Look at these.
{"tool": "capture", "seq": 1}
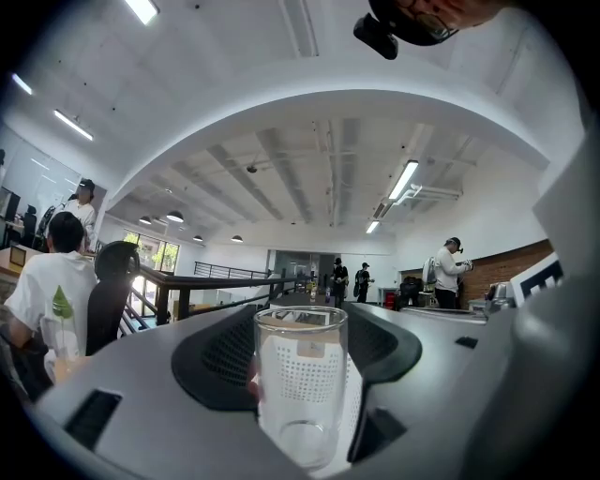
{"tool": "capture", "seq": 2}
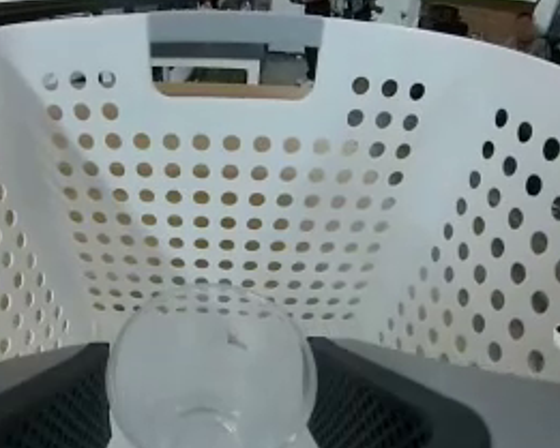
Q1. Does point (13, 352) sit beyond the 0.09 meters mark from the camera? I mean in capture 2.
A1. yes

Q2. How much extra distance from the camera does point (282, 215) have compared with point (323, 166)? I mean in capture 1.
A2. 3.48 meters

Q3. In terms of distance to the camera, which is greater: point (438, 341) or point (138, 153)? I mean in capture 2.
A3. point (438, 341)

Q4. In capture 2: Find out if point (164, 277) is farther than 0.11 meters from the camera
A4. yes

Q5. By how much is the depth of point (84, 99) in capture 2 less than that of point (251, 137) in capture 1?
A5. 2.40 meters

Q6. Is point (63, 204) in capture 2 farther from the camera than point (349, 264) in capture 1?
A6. no

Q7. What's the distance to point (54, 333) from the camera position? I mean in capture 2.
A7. 0.19 meters

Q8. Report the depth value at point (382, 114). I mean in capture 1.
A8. 0.69 meters

